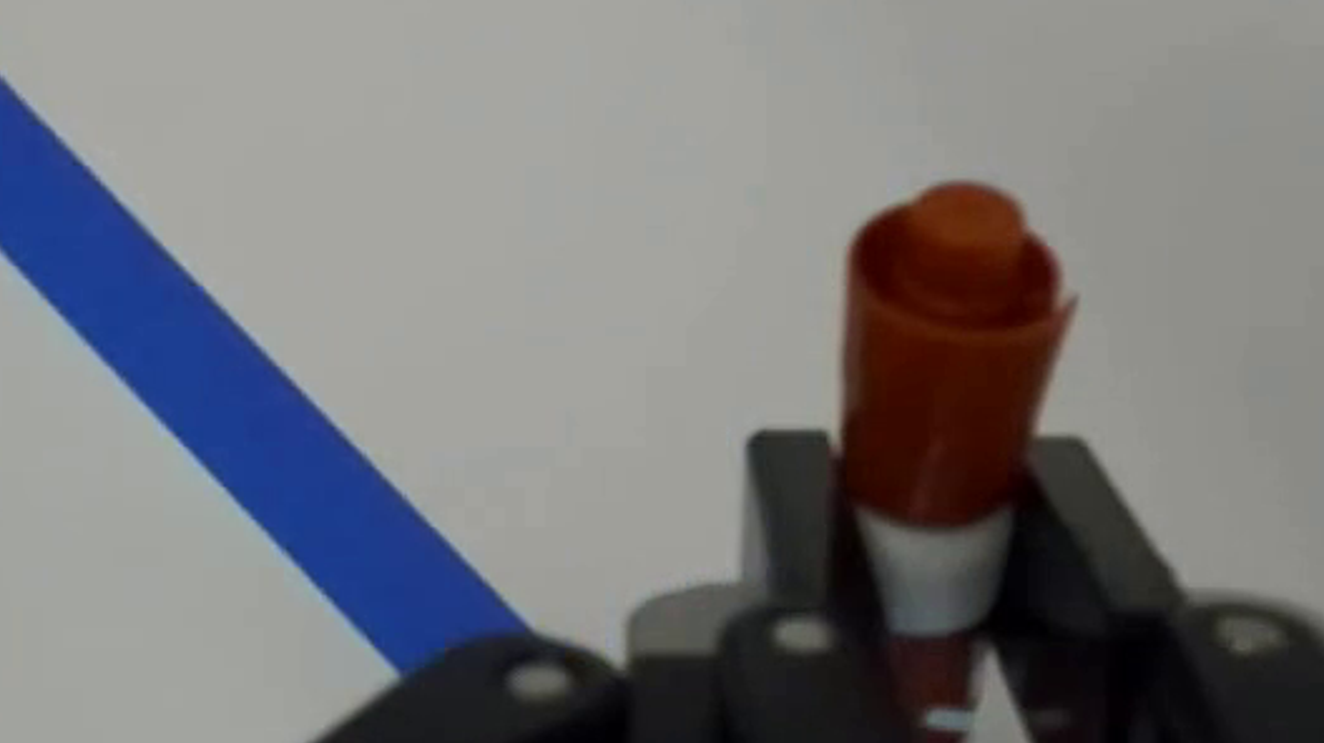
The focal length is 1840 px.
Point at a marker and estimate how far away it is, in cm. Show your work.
Location: (960, 312)
Opposite edges: (841, 441), (1021, 486)
Apparent span = √((1021 − 841)² + (486 − 441)²) = 186 px
Actual span ≈ 1.5 cm
Depth = focal length × actual span / apparent span = 1840 × 1.5 / 186 = 14.8 cm
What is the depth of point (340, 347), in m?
0.312
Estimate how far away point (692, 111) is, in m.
0.287
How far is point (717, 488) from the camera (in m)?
0.294
